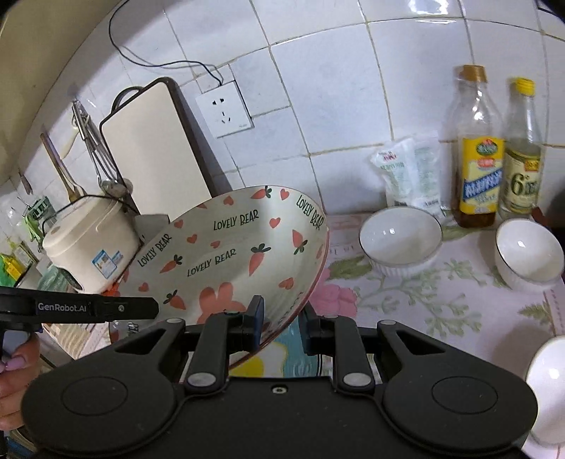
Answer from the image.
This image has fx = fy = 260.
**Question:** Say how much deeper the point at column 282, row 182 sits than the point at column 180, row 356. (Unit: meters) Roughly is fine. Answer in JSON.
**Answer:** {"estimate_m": 0.43}

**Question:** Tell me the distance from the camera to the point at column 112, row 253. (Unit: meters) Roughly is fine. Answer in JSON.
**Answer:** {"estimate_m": 0.59}

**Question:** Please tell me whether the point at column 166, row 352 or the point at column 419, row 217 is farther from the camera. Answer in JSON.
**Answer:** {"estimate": "point at column 419, row 217"}

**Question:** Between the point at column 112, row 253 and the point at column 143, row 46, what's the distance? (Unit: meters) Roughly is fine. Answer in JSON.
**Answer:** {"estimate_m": 0.50}

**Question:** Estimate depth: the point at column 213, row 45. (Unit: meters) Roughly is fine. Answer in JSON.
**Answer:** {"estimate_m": 0.34}

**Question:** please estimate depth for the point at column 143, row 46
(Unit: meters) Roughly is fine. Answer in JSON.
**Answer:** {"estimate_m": 0.35}

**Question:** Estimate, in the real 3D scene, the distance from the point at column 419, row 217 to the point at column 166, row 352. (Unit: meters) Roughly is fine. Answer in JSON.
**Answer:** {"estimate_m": 0.38}

